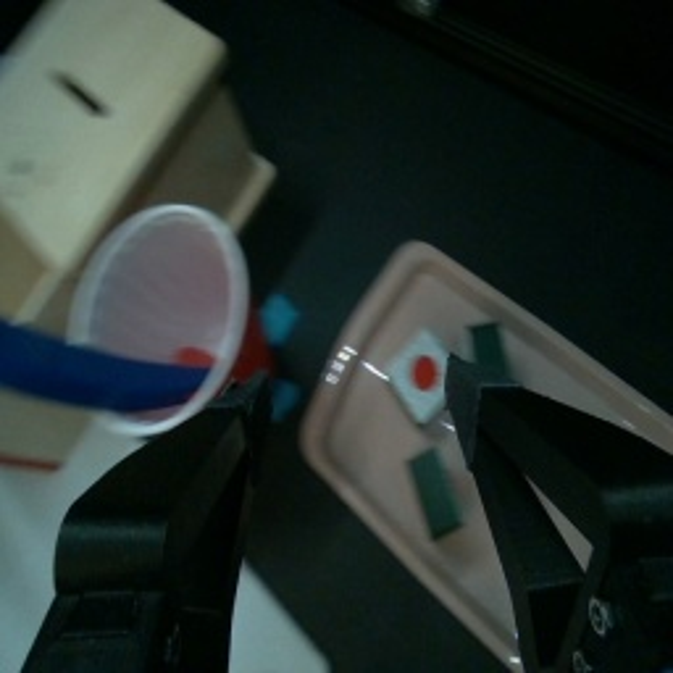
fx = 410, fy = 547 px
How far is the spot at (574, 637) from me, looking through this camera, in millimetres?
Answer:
82 millimetres
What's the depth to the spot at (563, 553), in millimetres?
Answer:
105 millimetres
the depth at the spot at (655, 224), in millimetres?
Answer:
292 millimetres
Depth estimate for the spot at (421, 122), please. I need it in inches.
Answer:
13.7 inches
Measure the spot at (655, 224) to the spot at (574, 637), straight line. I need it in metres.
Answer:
0.296 metres
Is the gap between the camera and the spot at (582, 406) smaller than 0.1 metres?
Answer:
no
